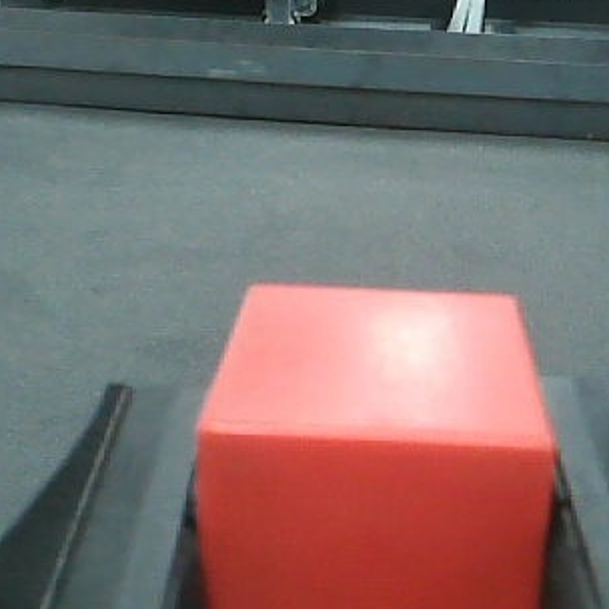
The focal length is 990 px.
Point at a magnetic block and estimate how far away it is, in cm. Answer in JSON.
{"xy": [379, 491], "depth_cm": 8.7}
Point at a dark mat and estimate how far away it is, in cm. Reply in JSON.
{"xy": [23, 273], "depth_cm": 67.9}
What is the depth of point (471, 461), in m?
0.086
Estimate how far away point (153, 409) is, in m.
0.100
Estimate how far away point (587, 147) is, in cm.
95.0
